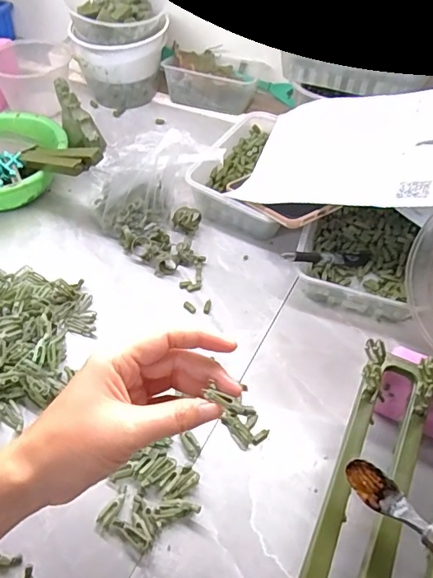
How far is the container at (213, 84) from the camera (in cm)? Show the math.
Edge pixels: (162, 67), (257, 87)
Physical span ~ 17.3 cm
Span in the image = sqrt((257 - 162)**2 + (87 - 67)**2) = 97 px
Focal length ~ 470 px
Distance from the camera = focal length * physical span / span in the image = 470 * 17.3 / 97 = 83.8 cm
